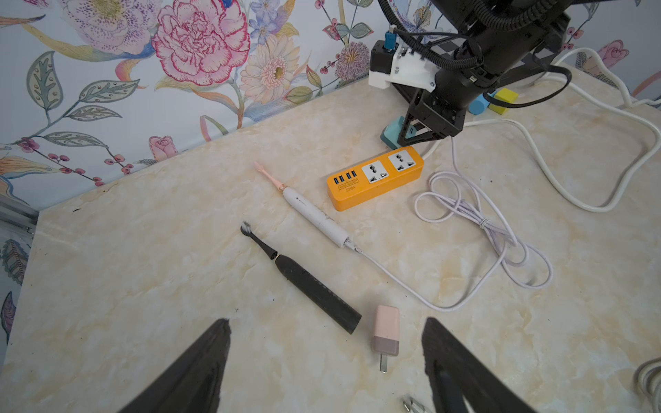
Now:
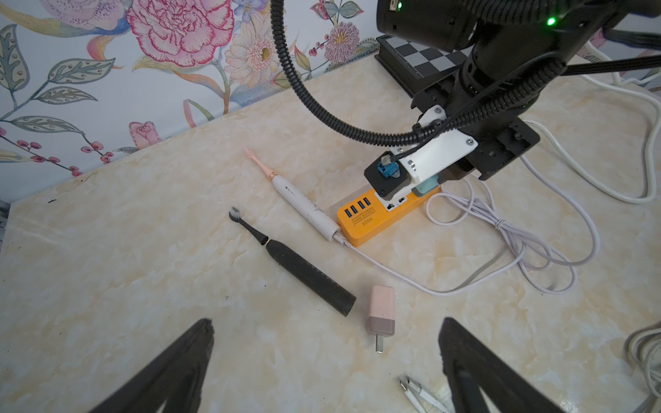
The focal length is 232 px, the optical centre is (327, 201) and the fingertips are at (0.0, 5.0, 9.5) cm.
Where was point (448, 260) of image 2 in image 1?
[453, 281]
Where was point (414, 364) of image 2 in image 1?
[417, 385]
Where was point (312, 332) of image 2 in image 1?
[318, 348]
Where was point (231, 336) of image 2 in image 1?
[240, 349]
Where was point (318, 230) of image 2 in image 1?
[329, 237]
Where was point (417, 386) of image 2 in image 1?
[420, 408]
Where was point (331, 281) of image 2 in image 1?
[337, 298]
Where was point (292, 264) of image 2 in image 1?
[300, 280]
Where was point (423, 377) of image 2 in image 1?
[426, 399]
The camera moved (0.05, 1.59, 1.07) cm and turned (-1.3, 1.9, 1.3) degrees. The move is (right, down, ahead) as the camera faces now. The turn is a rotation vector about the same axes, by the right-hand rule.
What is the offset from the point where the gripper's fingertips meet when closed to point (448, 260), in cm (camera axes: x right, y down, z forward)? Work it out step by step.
In image 1: (453, 281)
Lens distortion: small, but non-square pixels can throw off triangulation
Depth by eye ≈ 30.6 cm
Right of the camera ≈ 15.9 cm
Down from the camera ≈ 7.3 cm
Offset = (right, down, depth) - fingertips = (15.9, 7.3, 30.6) - (0.0, 5.0, 9.5) = (15.9, 2.3, 21.1) cm
Would closing now pinch that exact spot? no
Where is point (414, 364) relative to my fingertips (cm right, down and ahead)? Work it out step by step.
In image 1: (417, 385)
Lens distortion: small
Corrected for the turn = (417, 385) rotated by (1.3, -1.9, -1.3) degrees = (411, 372)
Shift in y = 372 - 364 = 8 px, too small to triangulate
Depth by eye ≈ 25.6 cm
Right of the camera ≈ 9.6 cm
Down from the camera ≈ 16.9 cm
Offset = (right, down, depth) - fingertips = (9.6, 16.9, 25.6) - (0.0, 5.0, 9.5) = (9.6, 11.9, 16.1) cm
Would closing now pinch that exact spot? no
